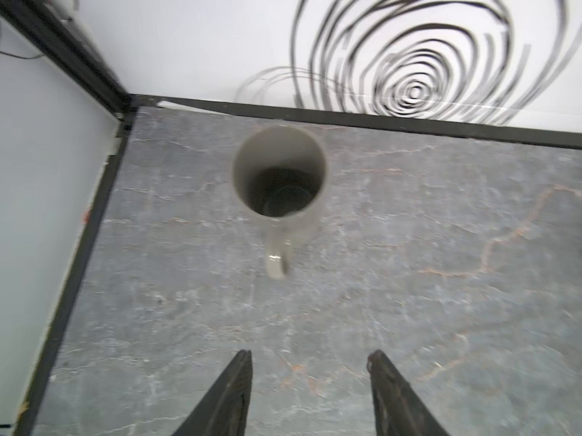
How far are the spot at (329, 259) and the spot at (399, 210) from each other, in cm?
10.4 cm.

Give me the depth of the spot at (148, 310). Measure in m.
0.291 m.

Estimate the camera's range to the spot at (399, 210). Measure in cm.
29.4 cm.

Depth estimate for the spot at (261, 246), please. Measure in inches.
11.8 in.

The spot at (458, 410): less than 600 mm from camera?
Yes.

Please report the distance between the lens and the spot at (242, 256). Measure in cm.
29.8 cm.

